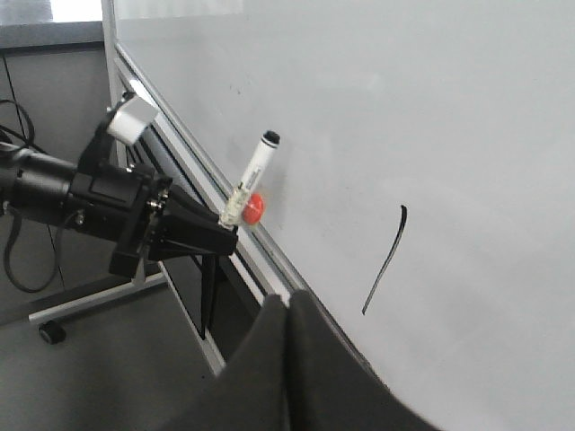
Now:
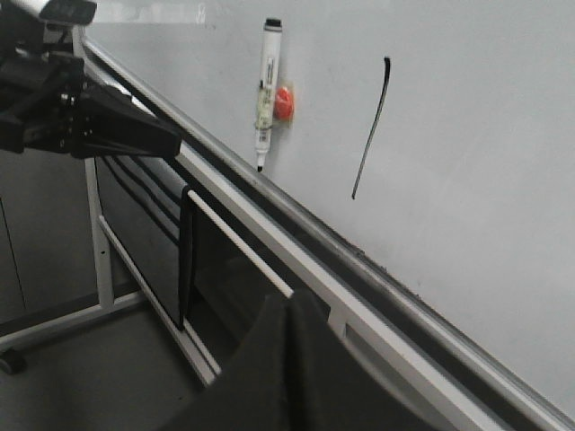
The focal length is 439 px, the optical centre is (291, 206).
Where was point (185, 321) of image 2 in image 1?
[206, 331]
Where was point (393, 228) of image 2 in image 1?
[399, 358]
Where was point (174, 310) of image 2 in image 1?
[197, 321]
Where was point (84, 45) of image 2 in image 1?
[114, 47]
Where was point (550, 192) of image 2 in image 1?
[553, 406]
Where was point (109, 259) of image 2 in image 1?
hidden
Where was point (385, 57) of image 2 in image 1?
[402, 205]
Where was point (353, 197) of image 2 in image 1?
[363, 313]
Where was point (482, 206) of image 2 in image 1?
[486, 384]
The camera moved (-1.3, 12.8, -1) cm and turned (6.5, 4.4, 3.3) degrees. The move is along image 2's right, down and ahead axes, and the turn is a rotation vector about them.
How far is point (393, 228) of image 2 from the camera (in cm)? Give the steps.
Match in image 1: (399, 358)
Lens distortion: small
Corrected for the turn = (399, 358) rotated by (-6.5, -4.4, -3.3) degrees = (378, 407)
Parallax in y = 407 - 228 = 179 px
Pixels from centre = 407 - 206 = 201 px
Depth = (focal length × move down - pixels from centre × move ahead) / parallax = (439 × 12.8 - 201 × (-1)) / 179 = (5619.2 - (-201)) / 179 = 5820.2 / 179 = 32.5 cm
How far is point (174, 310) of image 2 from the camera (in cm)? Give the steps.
Match in image 1: (197, 321)
Lens distortion: small
Corrected for the turn = (197, 321) rotated by (-6.5, -4.4, -3.3) degrees = (165, 386)
Parallax in y = 386 - 310 = 76 px
Pixels from centre = 386 - 206 = 180 px
Depth = (focal length × move down - pixels from centre × move ahead) / parallax = (439 × 12.8 - 180 × (-1)) / 76 = (5619.2 - (-180)) / 76 = 5799.2 / 76 = 76.3 cm
